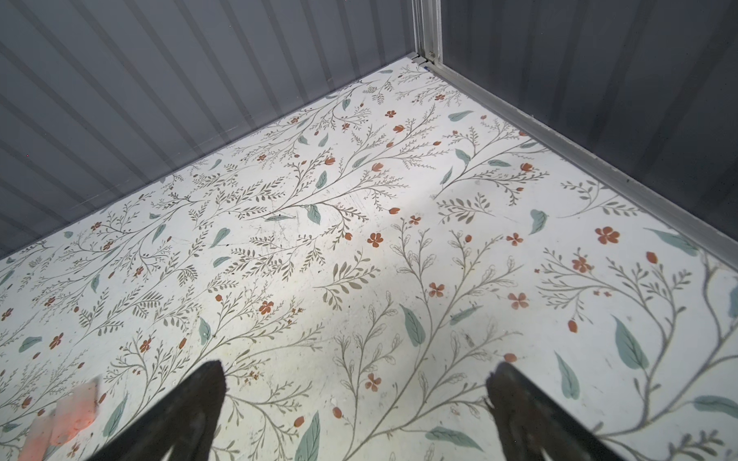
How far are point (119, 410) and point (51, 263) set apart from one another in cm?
32.7

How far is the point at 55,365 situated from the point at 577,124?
2.144 feet

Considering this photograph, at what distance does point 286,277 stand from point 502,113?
12.69 inches

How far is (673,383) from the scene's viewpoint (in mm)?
177

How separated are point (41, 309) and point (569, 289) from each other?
2.015 ft

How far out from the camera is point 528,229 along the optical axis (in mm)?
254

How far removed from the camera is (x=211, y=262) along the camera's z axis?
1.069 feet

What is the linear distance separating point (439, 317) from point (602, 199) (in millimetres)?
179

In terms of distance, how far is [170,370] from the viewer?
259 mm

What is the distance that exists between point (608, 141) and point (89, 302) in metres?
0.646

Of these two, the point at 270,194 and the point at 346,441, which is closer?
the point at 346,441

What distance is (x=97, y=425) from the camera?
244 millimetres

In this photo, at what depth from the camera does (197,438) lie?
7.7cm

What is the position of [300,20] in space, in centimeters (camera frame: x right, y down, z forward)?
(-11.4, -32.5, 43.5)

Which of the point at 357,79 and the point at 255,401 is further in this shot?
the point at 357,79

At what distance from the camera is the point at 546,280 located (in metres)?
0.226

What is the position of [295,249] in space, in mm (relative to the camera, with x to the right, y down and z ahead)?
(-84, 20, 307)

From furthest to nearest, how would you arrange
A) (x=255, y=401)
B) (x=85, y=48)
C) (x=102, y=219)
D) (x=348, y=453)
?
(x=102, y=219) > (x=85, y=48) > (x=255, y=401) > (x=348, y=453)

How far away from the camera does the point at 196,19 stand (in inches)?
15.15

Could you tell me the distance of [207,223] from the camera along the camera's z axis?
0.370 m

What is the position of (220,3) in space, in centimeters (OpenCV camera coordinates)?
(-22.0, -31.3, 38.3)

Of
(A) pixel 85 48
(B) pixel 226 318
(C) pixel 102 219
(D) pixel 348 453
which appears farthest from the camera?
(C) pixel 102 219

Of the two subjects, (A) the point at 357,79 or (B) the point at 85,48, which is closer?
(B) the point at 85,48
